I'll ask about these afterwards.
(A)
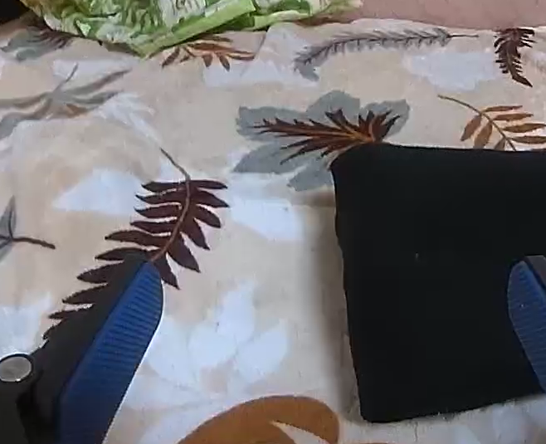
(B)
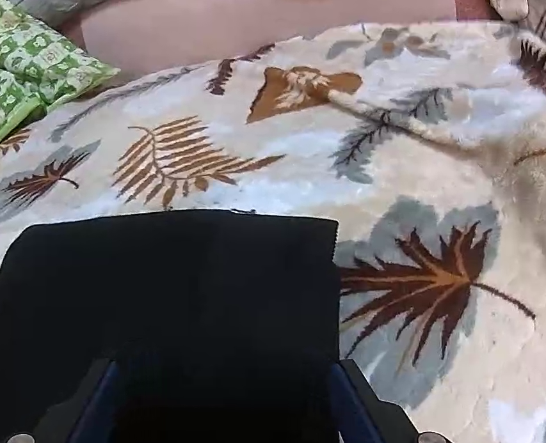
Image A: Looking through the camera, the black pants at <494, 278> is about 23.2 cm away.
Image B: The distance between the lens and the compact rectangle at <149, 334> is 14.8 cm.
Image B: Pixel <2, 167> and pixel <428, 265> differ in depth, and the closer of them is pixel <428, 265>.
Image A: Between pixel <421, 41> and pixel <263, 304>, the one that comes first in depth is pixel <263, 304>.
